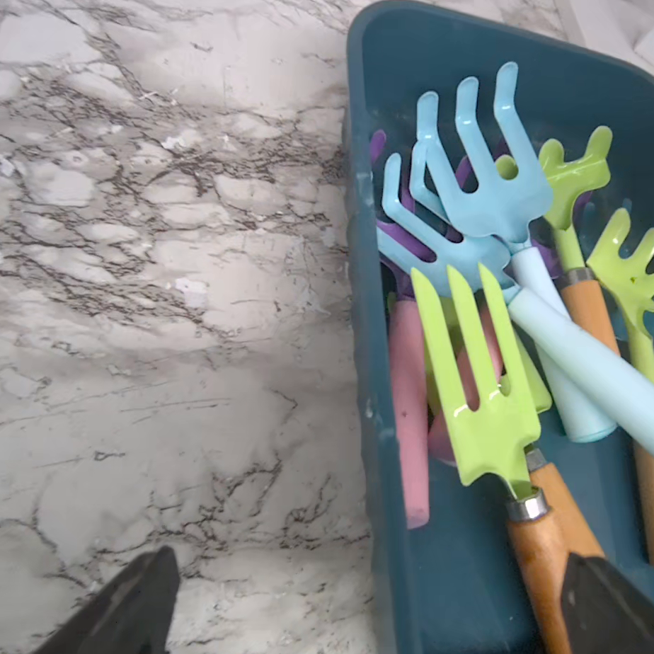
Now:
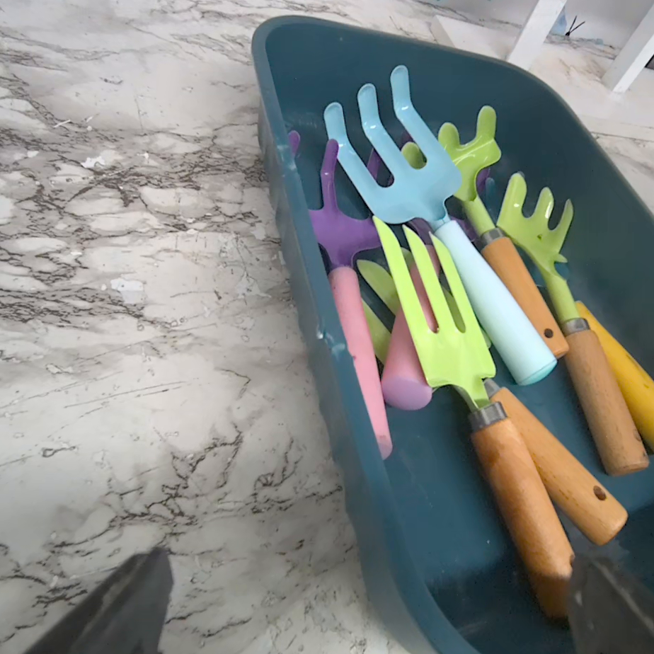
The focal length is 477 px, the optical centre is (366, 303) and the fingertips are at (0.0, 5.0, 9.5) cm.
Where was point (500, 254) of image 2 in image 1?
[582, 299]
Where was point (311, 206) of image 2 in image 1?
[384, 220]
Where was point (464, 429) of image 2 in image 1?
[502, 518]
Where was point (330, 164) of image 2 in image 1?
[415, 166]
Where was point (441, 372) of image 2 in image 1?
[480, 454]
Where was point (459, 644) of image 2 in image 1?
out of view
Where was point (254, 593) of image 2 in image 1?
[271, 630]
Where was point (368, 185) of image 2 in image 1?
[450, 189]
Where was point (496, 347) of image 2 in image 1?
[556, 404]
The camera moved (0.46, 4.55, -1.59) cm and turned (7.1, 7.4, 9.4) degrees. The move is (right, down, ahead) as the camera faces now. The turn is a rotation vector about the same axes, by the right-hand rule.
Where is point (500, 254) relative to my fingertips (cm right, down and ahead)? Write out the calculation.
Match in image 1: (582, 299)
Lens distortion: small
Without the rotation = (582, 299) rotated by (-7.1, -7.4, -9.4) degrees = (513, 328)
Disparity in y = 328 - 254 = 74 px
Pixels from centre = 328 - 303 = 25 px
Depth = (focal length * move down - pixels from centre * move ahead) / disparity = (477 * 4.55 - 25 * (-1.59)) / 74 = (2170.35 - (-39.75)) / 74 = 2210.1 / 74 = 29.9 cm
Right of the camera ≈ 8.4 cm
Down from the camera ≈ -2.9 cm
Offset = (right, down, depth) - fingertips = (8.4, -2.9, 29.9) - (0.0, 5.0, 9.5) = (8.4, -7.9, 20.4) cm
Would the fingertips close on that exact spot? no
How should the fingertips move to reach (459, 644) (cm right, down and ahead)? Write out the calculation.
Match in image 1: out of view, so can't triangulate
Estimated depth ≈ 12.8 cm
Right of the camera ≈ 2.5 cm
Down from the camera ≈ 8.6 cm
Offset = (right, down, depth) - fingertips = (2.5, 8.6, 12.8) - (0.0, 5.0, 9.5) = (2.5, 3.6, 3.3) cm
Would the fingertips close on that exact spot? no
